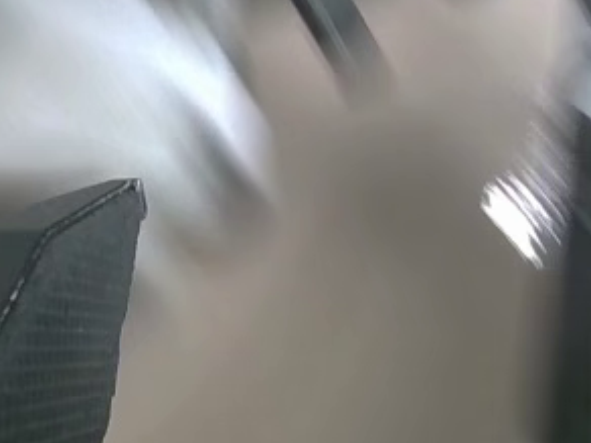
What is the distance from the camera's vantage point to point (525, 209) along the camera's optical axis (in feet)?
1.187

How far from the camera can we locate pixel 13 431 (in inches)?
2.66

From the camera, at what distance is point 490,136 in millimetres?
381

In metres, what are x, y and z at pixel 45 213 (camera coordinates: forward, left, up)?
(0.085, 0.026, 0.001)

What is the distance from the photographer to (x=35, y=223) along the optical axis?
8.1 centimetres

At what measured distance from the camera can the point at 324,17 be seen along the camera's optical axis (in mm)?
183

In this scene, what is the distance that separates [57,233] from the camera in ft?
0.258

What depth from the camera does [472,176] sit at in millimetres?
350

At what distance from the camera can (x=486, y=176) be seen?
35.8cm

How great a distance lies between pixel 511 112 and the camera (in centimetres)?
40.4
